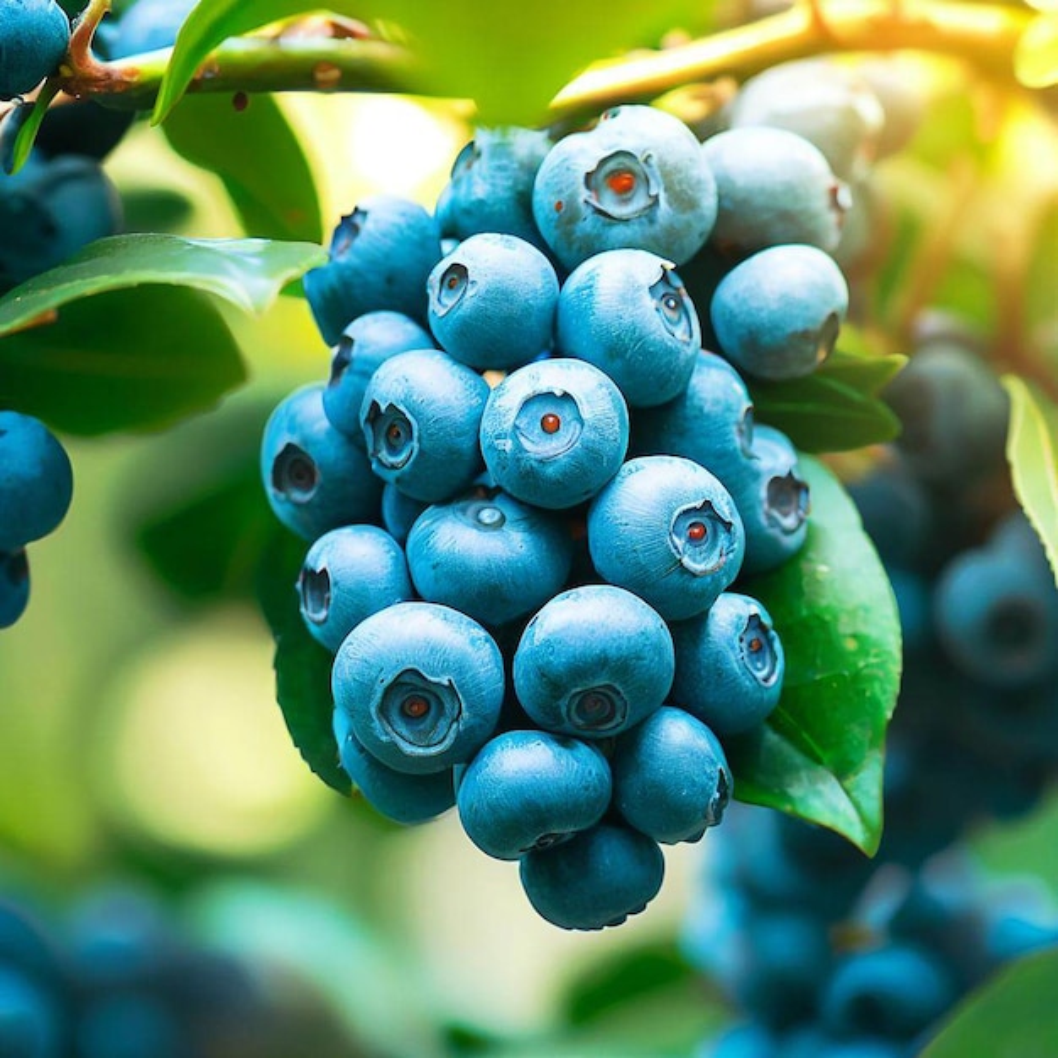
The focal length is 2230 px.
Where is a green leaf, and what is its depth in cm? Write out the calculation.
Location: (827, 676)
Endpoints: (820, 822), (834, 477)
Span in pixels = √((834 - 820)² + (822 - 477)²) = 345 px
Actual span ≈ 3.1 cm
Depth = focal length × actual span / span in pixels = 2230 × 3.1 / 345 = 20.0 cm
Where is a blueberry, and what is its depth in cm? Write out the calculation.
Location: (626, 188)
Endpoints: (533, 203), (712, 176)
Span in pixels = √((712 - 533)² + (203 - 176)²) = 181 px
Actual span ≈ 1.6 cm
Depth = focal length × actual span / span in pixels = 2230 × 1.6 / 181 = 19.7 cm
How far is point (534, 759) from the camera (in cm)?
18.4
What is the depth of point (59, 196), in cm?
22.2
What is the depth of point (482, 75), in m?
0.188
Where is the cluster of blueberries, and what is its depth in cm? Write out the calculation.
Location: (558, 484)
Endpoints: (531, 903), (612, 112)
Span in pixels = √((612 - 531)² + (903 - 112)²) = 795 px
Actual span ≈ 6.9 cm
Depth = focal length × actual span / span in pixels = 2230 × 6.9 / 795 = 19.4 cm
